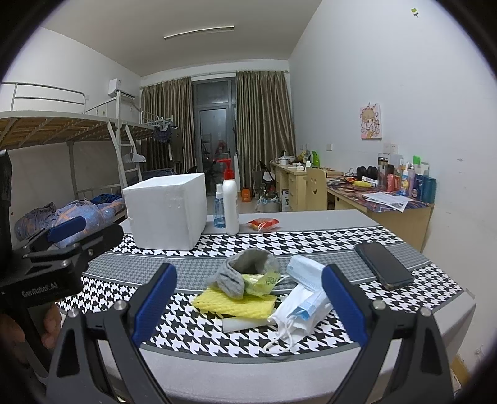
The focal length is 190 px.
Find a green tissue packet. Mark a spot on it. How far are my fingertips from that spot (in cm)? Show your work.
Where the fingertips would meet: at (250, 264), depth: about 12.9 cm
Green tissue packet: at (257, 285), depth: about 24.9 cm
Forward = object depth - fingertip depth = 24.9 - 12.9 = 12.0 cm
Right of the fingertips: about 1.1 cm
Down from the fingertips: about 6.5 cm
Straight-line distance = sqrt(forward^2 + right^2 + down^2) = sqrt(12.0^2 + 1.1^2 + 6.5^2) = 13.7 cm
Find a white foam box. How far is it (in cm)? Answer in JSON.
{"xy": [166, 208], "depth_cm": 39.6}
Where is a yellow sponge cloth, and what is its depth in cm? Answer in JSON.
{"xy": [213, 300], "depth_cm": 24.7}
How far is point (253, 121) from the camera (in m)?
3.62
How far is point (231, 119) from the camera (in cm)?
375.0
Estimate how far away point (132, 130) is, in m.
2.31
